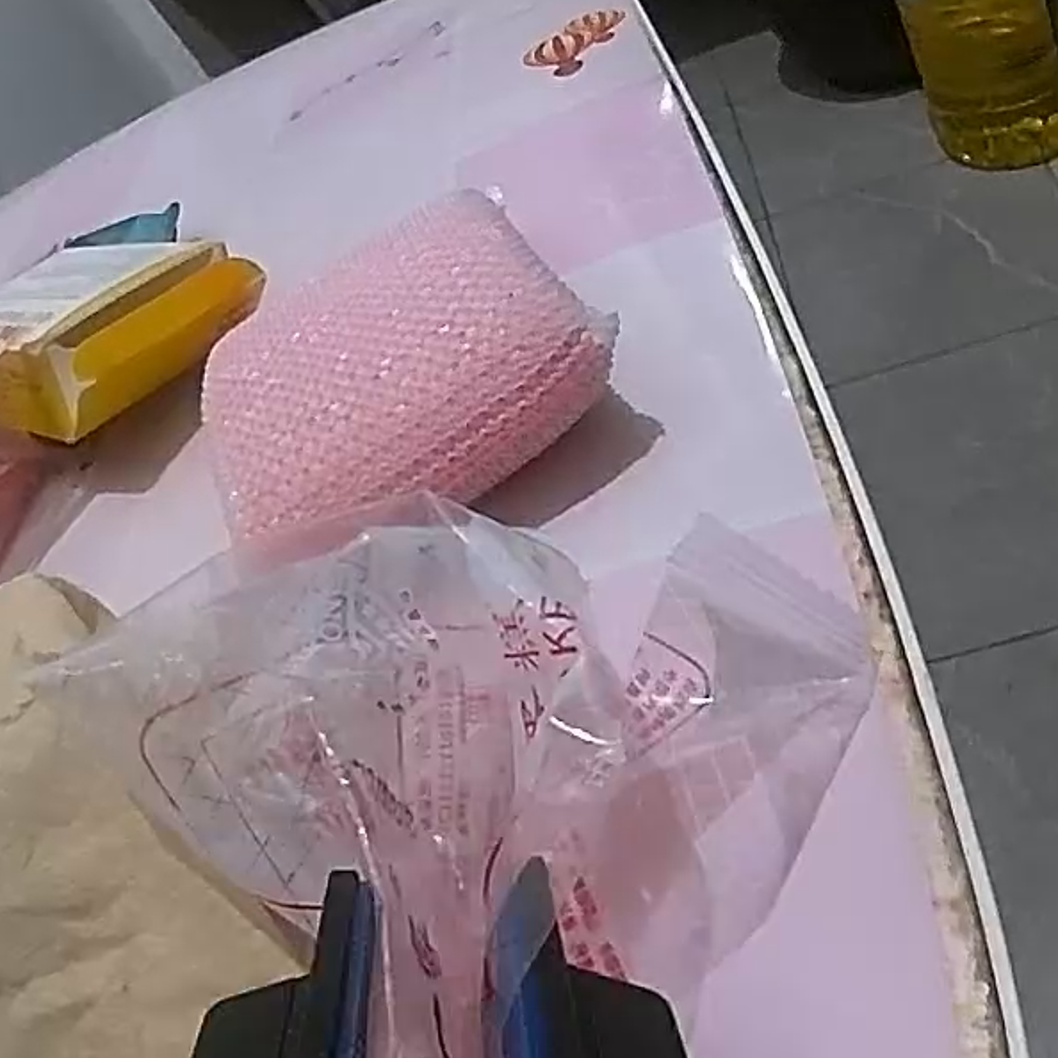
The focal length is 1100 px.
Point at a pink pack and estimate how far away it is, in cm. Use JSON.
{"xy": [433, 358], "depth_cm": 20.5}
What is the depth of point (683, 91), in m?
0.291
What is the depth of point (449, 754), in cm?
11.7
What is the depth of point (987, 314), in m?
0.809
